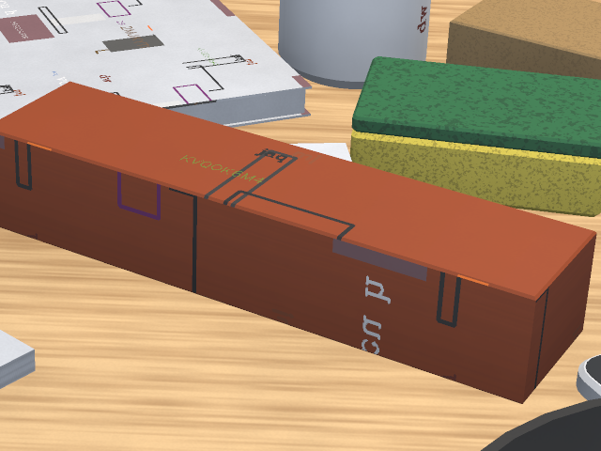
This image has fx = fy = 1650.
how far is the spot at (191, 77) from the box near (300, 237) in real life
In millimeters, please. Use a full sentence.
The segment joining the box near (300, 237) and the spot at (191, 77) has a length of 170 millimeters.

I want to know how far the spot at (411, 45) is from the spot at (31, 15). In millimeters, please. Reply in plain English.
Straight-line distance, the spot at (411, 45) to the spot at (31, 15): 163 millimeters.

What is the distance between the camera and the spot at (31, 15)? In millimeters, please. Use a full sentence.
The distance between the camera and the spot at (31, 15) comes out to 704 millimeters.

